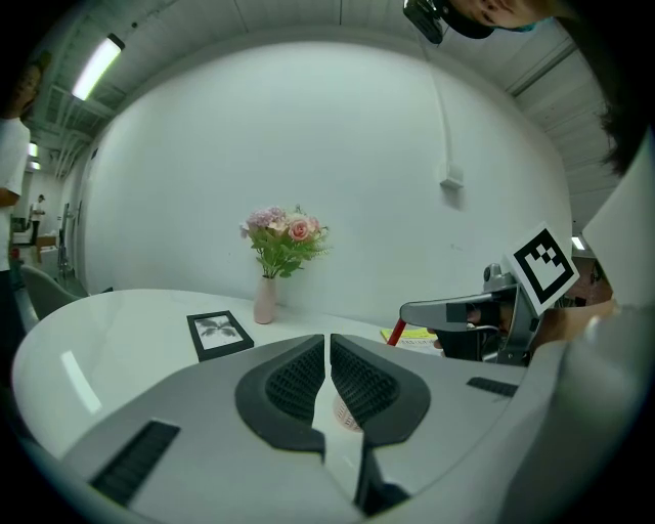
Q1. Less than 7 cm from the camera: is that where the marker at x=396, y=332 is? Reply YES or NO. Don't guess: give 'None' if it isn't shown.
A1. NO

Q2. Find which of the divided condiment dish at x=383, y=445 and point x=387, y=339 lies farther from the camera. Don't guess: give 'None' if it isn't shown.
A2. None

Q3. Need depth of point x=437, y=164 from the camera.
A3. Close to 48 cm.

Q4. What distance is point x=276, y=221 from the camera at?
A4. 36 cm or so.

